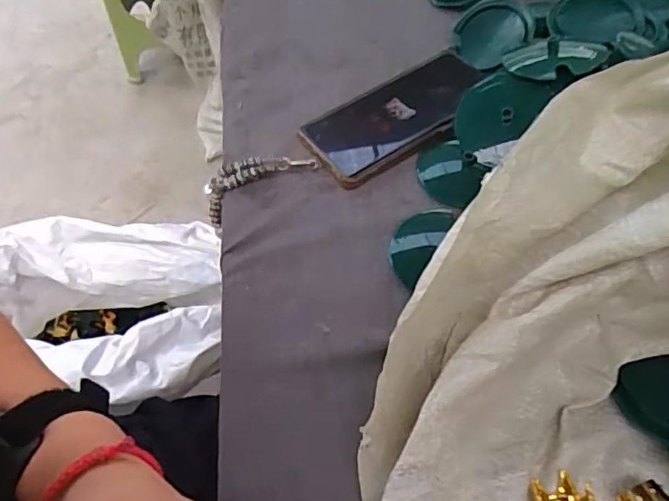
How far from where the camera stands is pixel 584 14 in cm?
45.8

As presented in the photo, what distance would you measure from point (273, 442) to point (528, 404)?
14.6 centimetres

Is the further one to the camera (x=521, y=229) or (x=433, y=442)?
(x=521, y=229)

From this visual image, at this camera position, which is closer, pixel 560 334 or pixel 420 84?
pixel 560 334

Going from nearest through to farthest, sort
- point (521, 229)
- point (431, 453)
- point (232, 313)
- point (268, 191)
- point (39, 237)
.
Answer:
1. point (431, 453)
2. point (521, 229)
3. point (232, 313)
4. point (268, 191)
5. point (39, 237)

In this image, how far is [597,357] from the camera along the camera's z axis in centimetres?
29.4

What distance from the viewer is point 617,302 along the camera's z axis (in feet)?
0.98

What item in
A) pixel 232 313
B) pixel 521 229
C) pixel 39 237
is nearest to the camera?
pixel 521 229

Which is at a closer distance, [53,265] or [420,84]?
[420,84]

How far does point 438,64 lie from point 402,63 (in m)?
0.03

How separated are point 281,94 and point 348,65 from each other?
67 mm

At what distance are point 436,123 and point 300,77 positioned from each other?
13.2cm

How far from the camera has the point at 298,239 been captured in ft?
1.27

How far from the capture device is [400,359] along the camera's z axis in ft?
0.99

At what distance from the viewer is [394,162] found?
1.358ft

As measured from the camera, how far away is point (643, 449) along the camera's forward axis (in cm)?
29.4

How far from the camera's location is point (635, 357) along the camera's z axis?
288 mm

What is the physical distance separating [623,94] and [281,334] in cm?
24.3

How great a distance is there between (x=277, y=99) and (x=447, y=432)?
1.025ft

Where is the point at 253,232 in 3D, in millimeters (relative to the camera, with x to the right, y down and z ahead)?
(-58, -13, 392)

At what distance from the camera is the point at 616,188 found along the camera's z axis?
308mm

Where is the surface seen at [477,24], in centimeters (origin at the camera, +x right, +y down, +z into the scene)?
(12.8, -20.3, 48.3)

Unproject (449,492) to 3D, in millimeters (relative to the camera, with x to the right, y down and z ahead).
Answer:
(57, 119, 265)
